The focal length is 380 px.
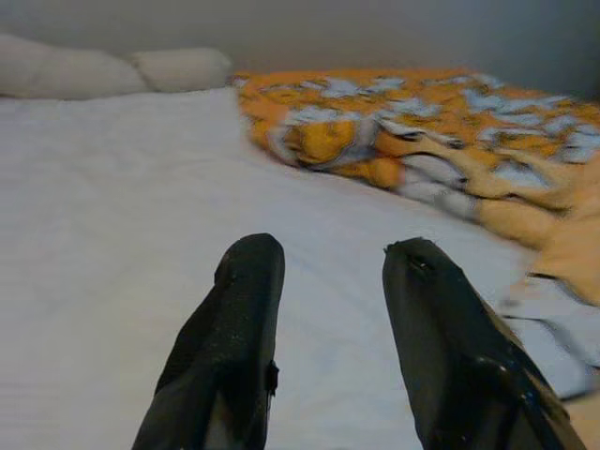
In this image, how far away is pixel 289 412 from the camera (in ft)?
0.918

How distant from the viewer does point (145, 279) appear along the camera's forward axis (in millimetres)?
401

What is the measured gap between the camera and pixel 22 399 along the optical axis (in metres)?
0.286

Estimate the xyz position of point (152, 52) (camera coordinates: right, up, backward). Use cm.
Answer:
(-39.9, 46.9, -101.0)

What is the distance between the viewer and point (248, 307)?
0.069 metres

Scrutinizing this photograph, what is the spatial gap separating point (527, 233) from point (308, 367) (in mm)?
318

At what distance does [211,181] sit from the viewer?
59.6cm

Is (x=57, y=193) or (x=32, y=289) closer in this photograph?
(x=32, y=289)

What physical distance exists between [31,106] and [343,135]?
2.564ft

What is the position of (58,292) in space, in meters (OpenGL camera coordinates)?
(-0.244, -0.065, -0.382)

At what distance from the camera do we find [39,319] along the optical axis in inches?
13.88

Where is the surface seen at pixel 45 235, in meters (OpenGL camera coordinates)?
(-0.314, -0.009, -0.466)

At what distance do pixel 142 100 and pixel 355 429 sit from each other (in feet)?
2.987

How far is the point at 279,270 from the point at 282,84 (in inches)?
41.83

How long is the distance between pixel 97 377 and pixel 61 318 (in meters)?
0.088

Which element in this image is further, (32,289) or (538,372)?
(32,289)

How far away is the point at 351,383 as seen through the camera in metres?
0.299

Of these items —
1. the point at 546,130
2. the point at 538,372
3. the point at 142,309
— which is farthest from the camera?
the point at 546,130

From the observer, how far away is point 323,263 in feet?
1.415

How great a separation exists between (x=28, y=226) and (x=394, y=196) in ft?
1.625

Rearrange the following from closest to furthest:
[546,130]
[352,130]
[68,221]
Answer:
1. [68,221]
2. [352,130]
3. [546,130]

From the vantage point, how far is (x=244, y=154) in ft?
2.242

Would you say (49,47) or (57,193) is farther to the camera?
(49,47)
